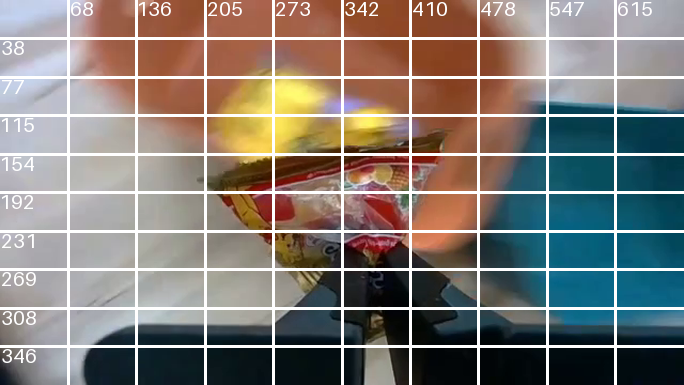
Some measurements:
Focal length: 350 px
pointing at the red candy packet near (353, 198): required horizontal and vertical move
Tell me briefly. Shift 0.3 inches to the left and 0.9 inches up.
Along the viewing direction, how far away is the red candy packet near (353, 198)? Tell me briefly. Close to 3.7 inches.
